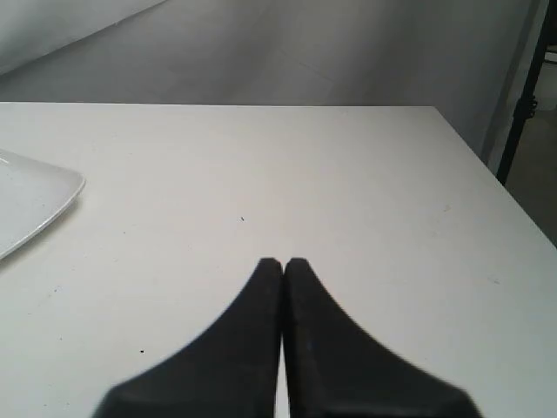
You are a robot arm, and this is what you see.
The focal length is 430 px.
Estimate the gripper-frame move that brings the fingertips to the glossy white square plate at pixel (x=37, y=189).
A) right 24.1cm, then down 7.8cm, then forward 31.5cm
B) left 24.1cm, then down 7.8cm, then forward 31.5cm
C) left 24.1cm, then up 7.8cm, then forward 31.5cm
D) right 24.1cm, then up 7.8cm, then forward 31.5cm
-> B) left 24.1cm, then down 7.8cm, then forward 31.5cm
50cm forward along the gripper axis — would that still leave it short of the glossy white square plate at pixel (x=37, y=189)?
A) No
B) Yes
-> A) No
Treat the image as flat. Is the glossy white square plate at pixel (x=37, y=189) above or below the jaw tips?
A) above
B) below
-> A) above
